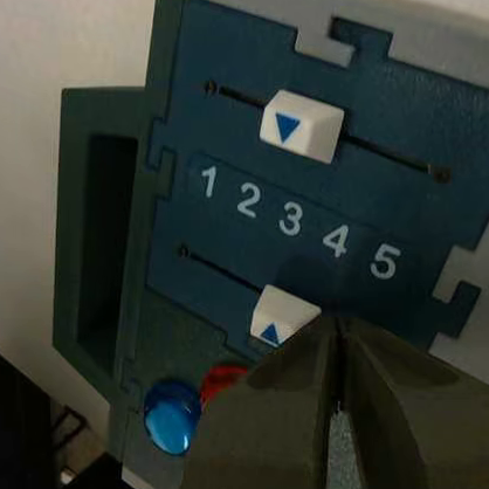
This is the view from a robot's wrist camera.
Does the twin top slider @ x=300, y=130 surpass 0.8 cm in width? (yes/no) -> yes
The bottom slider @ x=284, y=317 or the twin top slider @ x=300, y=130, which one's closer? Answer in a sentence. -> From the camera's viewpoint, the closer of the twin top slider @ x=300, y=130 and the bottom slider @ x=284, y=317 is the twin top slider.
